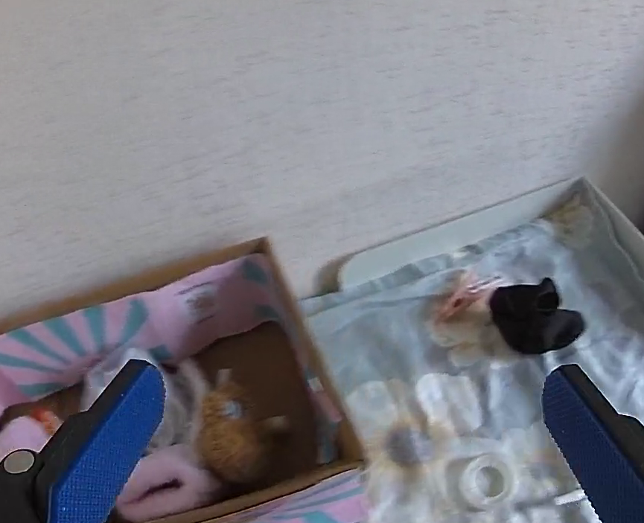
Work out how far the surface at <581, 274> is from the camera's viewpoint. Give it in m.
0.374 metres.
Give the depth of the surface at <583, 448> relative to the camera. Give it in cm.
8.0 centimetres.
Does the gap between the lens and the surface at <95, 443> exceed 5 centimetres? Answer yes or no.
Yes.
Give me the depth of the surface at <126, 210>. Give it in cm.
27.3 centimetres.
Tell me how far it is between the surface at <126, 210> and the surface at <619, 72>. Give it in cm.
40.9 centimetres.
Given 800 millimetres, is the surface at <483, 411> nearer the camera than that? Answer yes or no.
Yes.
